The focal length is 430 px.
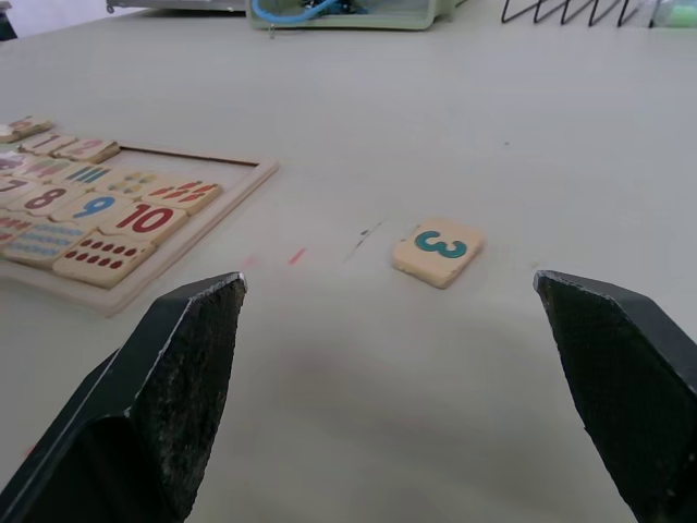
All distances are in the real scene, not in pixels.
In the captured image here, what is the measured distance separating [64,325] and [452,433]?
0.143 meters

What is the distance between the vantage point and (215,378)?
8.1 cm

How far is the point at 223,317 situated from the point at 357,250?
9.9 centimetres

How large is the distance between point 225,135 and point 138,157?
5.8 cm

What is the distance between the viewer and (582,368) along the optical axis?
0.274 ft

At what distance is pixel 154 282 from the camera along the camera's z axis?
0.175 meters

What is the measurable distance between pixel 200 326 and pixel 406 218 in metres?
0.134

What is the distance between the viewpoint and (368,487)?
0.103 meters

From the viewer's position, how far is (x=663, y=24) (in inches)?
16.67

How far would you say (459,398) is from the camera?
12.0cm

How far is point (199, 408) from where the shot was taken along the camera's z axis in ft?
0.241

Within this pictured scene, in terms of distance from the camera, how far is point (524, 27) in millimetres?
472

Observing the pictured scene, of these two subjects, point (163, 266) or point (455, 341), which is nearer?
point (455, 341)

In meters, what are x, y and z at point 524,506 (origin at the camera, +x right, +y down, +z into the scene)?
(0.038, 0.053, 0.093)

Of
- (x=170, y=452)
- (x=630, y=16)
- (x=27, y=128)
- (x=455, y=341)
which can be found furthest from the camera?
(x=630, y=16)

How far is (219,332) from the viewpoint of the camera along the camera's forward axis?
0.085m

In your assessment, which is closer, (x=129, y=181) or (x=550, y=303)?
(x=550, y=303)

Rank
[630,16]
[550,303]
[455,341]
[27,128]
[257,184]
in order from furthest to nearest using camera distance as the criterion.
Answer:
[630,16] → [27,128] → [257,184] → [455,341] → [550,303]

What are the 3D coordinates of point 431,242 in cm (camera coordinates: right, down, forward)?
(3.3, -0.8, 17.2)

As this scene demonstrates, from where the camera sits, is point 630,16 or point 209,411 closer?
point 209,411

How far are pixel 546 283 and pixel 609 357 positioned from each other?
0.089 feet

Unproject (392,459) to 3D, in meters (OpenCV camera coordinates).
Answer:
(0.011, 0.050, 0.108)
